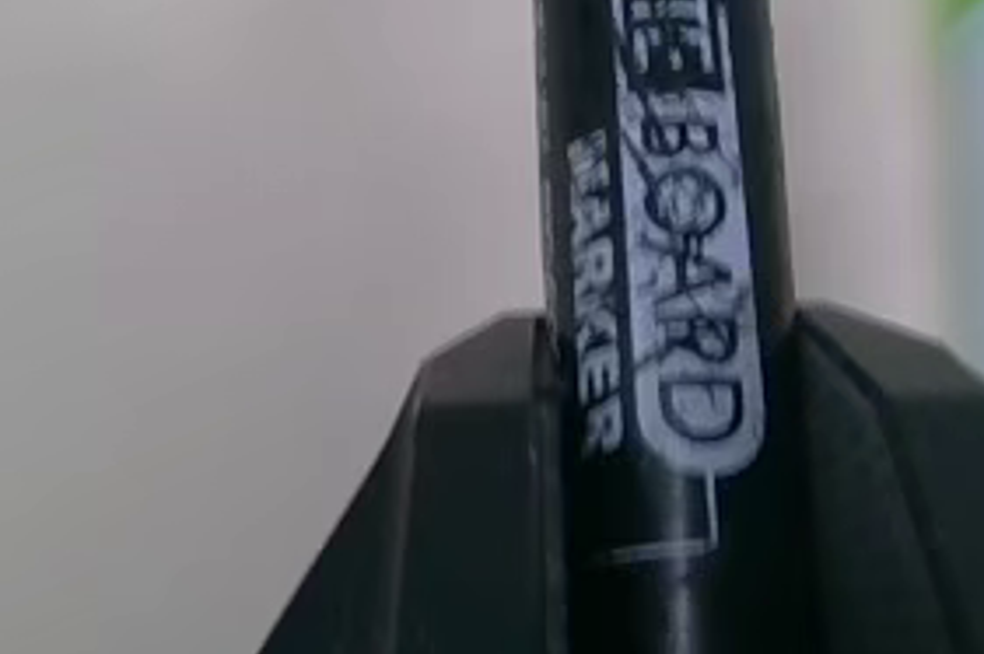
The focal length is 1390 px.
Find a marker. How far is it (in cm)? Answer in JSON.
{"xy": [653, 134], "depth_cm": 9.1}
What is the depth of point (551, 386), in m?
0.085
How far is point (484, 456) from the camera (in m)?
0.072
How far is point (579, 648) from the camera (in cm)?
7.9
